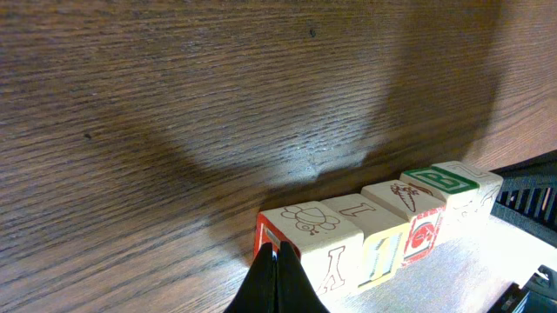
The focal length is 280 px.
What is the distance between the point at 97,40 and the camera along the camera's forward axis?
0.235 ft

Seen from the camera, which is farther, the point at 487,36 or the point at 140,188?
the point at 487,36

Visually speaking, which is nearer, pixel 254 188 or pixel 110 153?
pixel 110 153

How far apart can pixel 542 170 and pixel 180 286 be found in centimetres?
20.8

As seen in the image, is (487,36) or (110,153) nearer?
(110,153)

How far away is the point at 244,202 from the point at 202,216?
0.057ft

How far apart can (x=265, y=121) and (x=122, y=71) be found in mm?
49

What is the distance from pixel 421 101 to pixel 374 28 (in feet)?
0.192

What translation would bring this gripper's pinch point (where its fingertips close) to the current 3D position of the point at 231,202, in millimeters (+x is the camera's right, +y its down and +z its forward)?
(-17, -17, 13)

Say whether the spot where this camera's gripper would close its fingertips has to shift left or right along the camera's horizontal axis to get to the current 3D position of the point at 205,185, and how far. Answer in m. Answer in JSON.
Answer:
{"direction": "left", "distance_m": 0.025}

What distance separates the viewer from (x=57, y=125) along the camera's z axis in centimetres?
7.2

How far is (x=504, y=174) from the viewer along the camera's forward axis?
0.179m

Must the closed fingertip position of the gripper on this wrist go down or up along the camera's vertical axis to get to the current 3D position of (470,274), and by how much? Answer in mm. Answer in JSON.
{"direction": "down", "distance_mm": 95}

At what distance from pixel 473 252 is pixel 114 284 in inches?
13.09

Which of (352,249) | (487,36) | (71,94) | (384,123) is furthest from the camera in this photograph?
(487,36)

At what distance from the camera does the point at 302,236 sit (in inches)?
3.91

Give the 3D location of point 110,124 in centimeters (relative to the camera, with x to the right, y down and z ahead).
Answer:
(-4.7, -0.9, 7.8)

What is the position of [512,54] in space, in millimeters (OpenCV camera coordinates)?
(173, -77, 208)

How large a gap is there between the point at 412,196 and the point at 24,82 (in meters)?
0.150

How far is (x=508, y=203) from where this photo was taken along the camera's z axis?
0.182m

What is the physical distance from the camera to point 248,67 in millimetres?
96

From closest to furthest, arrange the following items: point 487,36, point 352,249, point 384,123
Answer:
point 352,249 → point 384,123 → point 487,36

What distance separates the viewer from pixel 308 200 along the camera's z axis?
13.1 centimetres

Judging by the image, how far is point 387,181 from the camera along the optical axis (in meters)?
0.163

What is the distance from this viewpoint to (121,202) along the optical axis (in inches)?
3.37

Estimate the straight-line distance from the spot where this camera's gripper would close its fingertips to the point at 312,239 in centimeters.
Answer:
1.4

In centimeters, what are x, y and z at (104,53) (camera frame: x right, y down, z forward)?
(-4.6, -2.7, 7.3)
